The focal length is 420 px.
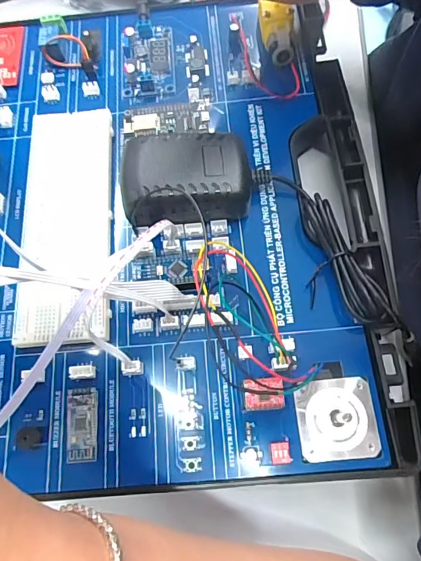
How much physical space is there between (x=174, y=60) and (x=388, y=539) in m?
0.350

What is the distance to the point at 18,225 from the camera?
274 millimetres

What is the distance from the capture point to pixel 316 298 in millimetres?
255

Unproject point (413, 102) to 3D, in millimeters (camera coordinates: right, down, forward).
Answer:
(121, -106, 247)

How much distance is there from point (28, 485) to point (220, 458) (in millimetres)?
102

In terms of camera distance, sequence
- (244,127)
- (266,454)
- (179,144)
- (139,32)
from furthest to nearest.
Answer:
1. (139,32)
2. (244,127)
3. (179,144)
4. (266,454)

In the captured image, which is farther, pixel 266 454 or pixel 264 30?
pixel 264 30

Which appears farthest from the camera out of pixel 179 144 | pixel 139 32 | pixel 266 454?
pixel 139 32

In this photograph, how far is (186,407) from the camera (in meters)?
0.232

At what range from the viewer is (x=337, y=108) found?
303mm

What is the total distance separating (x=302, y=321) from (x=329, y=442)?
0.221 ft

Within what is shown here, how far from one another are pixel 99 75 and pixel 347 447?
0.307m

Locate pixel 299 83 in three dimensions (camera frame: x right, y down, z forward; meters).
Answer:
(0.065, -0.144, 0.304)

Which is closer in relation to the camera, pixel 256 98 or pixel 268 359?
pixel 268 359

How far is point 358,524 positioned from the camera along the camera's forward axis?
24.4cm

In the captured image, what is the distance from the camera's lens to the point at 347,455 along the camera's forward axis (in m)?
0.219

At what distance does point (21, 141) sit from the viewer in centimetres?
30.1

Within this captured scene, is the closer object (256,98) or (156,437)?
(156,437)

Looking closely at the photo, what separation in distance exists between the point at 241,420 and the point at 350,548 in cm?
9.9

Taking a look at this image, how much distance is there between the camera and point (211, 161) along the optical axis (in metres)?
0.246

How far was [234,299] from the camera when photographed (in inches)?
9.96

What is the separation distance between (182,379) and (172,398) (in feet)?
0.039

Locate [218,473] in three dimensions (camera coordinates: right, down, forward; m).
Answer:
(0.004, 0.102, 0.219)
